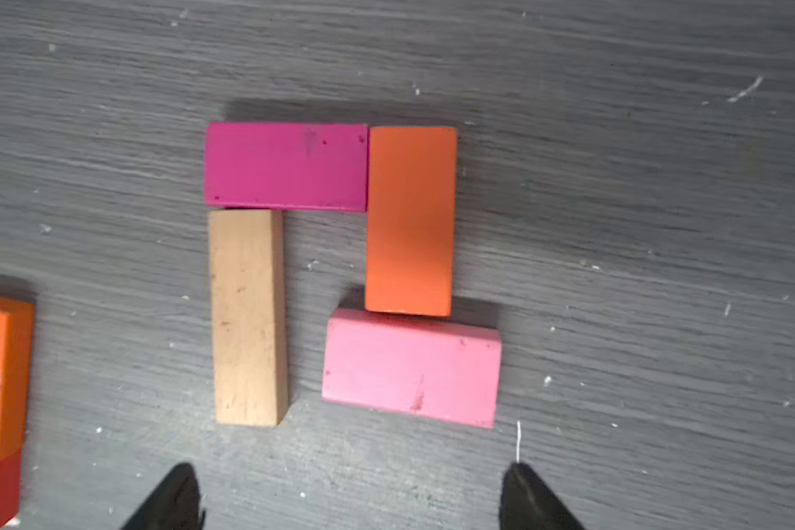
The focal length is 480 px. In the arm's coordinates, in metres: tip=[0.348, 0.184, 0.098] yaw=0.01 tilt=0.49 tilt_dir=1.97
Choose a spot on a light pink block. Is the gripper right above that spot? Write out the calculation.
Light pink block: pixel (413, 371)
Going straight down, the gripper lands at: (403, 367)
Offset right in the picture ≈ 0.003 m
Offset up in the picture ≈ -0.001 m
Picture right, in the arm's axes = (cos(yaw), sin(yaw)) = (cos(0.01), sin(0.01)) = (1.000, 0.010)
Picture up, in the arm's axes = (-sin(yaw), cos(yaw)) = (-0.010, 1.000)
Move = offset right × picture right + offset up × picture up = 0.003 × (1.000, 0.010) + (-0.001) × (-0.010, 1.000) = (0.003, -0.001) m
Target = tip + move = (0.348, 0.184) + (0.003, -0.001) = (0.351, 0.183) m
Distance to move = √(0.003² + (-0.001)²) = 0.003 m
Lined up (within 0.02 m)? 0.003 < 0.02, so yes
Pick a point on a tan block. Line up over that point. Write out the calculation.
Tan block: pixel (250, 317)
Going straight down, the gripper lands at: (403, 367)
Offset right in the picture ≈ -0.055 m
Offset up in the picture ≈ 0.014 m
Picture right, in the arm's axes = (cos(yaw), sin(yaw)) = (cos(0.01), sin(0.01)) = (1.000, 0.010)
Picture up, in the arm's axes = (-sin(yaw), cos(yaw)) = (-0.010, 1.000)
Move = offset right × picture right + offset up × picture up = -0.055 × (1.000, 0.010) + 0.014 × (-0.010, 1.000) = (-0.055, 0.013) m
Target = tip + move = (0.348, 0.184) + (-0.055, 0.013) = (0.293, 0.197) m
Distance to move = √((-0.055)² + 0.013²) = 0.057 m
Already lined up (within 0.02 m)? 0.057 ≥ 0.02, so no
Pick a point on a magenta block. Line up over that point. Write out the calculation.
Magenta block: pixel (287, 163)
Going straight down, the gripper lands at: (403, 367)
Offset right in the picture ≈ -0.040 m
Offset up in the picture ≈ 0.065 m
Picture right, in the arm's axes = (cos(yaw), sin(yaw)) = (cos(0.01), sin(0.01)) = (1.000, 0.010)
Picture up, in the arm's axes = (-sin(yaw), cos(yaw)) = (-0.010, 1.000)
Move = offset right × picture right + offset up × picture up = -0.040 × (1.000, 0.010) + 0.065 × (-0.010, 1.000) = (-0.041, 0.065) m
Target = tip + move = (0.348, 0.184) + (-0.041, 0.065) = (0.307, 0.249) m
Distance to move = √((-0.041)² + 0.065²) = 0.077 m
Already lined up (within 0.02 m)? 0.077 ≥ 0.02, so no
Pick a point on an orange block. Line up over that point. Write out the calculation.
Orange block: pixel (410, 217)
Going straight down, the gripper lands at: (403, 367)
Offset right in the picture ≈ 0.002 m
Offset up in the picture ≈ 0.049 m
Picture right, in the arm's axes = (cos(yaw), sin(yaw)) = (cos(0.01), sin(0.01)) = (1.000, 0.010)
Picture up, in the arm's axes = (-sin(yaw), cos(yaw)) = (-0.010, 1.000)
Move = offset right × picture right + offset up × picture up = 0.002 × (1.000, 0.010) + 0.049 × (-0.010, 1.000) = (0.002, 0.049) m
Target = tip + move = (0.348, 0.184) + (0.002, 0.049) = (0.350, 0.233) m
Distance to move = √(0.002² + 0.049²) = 0.049 m
Already lined up (within 0.02 m)? 0.049 ≥ 0.02, so no
